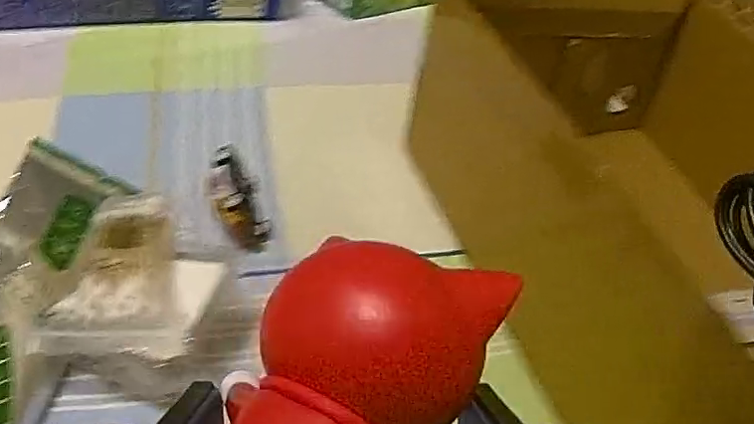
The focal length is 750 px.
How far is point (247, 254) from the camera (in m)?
0.42
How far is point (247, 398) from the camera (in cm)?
13.8
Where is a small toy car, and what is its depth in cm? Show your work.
Pixel: (233, 192)
Edges: (216, 151), (257, 250)
Apparent span = sqrt((257 - 216)^2 + (250 - 151)^2) = 107 px
Actual span: about 6.3 cm
Distance from the camera = focal length * actual span / apparent span = 750 * 6.3 / 107 = 44.2 cm
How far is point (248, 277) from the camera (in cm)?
40.7
